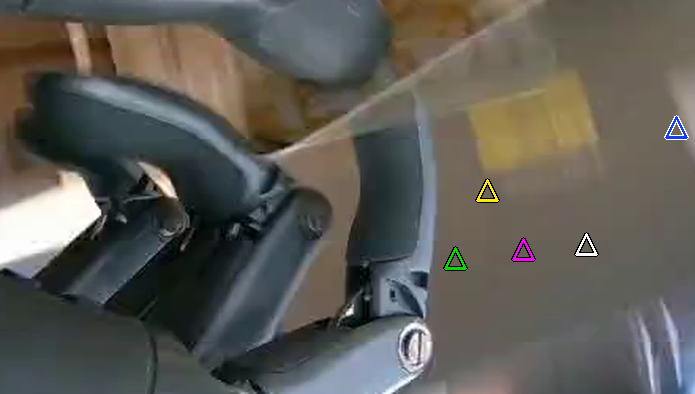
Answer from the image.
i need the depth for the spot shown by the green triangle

Roughly 38.0 cm.

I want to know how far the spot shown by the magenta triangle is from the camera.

Roughly 37.8 cm.

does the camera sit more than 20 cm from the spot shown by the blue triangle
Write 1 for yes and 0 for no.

1

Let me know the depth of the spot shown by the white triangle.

Roughly 37.6 cm.

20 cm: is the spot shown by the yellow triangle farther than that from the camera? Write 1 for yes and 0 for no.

1

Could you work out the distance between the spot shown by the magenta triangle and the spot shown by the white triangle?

Roughly 3.5 cm.

